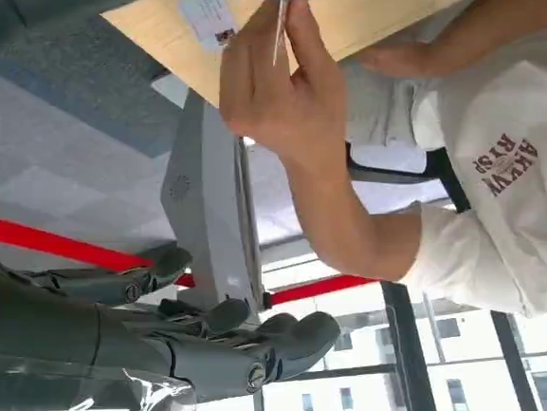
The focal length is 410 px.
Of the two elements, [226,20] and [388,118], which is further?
[388,118]

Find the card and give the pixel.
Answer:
(279, 28)

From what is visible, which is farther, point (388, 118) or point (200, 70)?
point (388, 118)

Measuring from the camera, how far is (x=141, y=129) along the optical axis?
5.807 feet

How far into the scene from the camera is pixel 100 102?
1.573 m

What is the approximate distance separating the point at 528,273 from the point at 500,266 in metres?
0.029

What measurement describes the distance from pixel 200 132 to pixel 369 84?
2.243ft

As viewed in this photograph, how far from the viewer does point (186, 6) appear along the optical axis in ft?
1.569

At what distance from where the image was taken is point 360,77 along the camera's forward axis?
861 millimetres

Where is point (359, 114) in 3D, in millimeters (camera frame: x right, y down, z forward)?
(183, -196, 910)

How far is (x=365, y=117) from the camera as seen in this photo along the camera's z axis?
0.909 metres

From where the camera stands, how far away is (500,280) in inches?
19.98

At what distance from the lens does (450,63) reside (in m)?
0.632

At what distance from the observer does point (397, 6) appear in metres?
0.538

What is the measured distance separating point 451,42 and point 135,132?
146.1 cm

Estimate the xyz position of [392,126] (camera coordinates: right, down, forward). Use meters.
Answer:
(0.248, -0.166, 0.901)

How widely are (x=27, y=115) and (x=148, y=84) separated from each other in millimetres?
519
